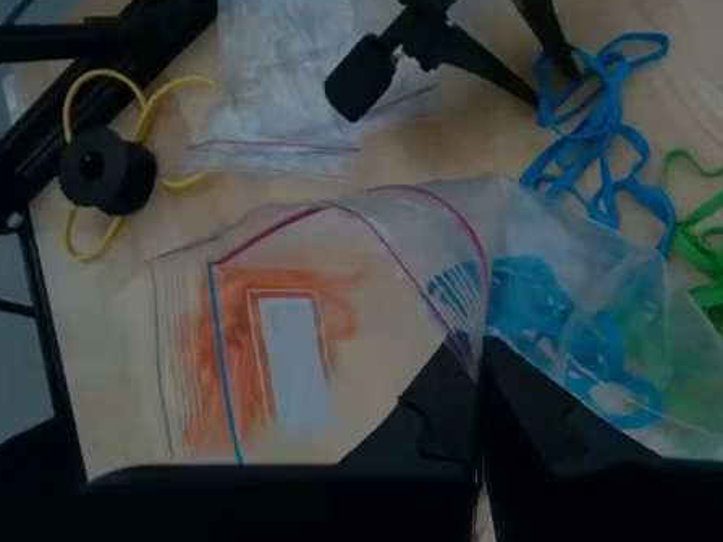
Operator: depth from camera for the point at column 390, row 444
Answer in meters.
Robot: 0.063
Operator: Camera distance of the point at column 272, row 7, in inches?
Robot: 16.6
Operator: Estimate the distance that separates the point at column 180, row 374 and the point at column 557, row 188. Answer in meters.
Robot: 0.298
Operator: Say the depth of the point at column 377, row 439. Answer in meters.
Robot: 0.064
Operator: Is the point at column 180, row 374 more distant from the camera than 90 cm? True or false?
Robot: false
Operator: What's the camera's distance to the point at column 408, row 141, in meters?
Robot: 0.346
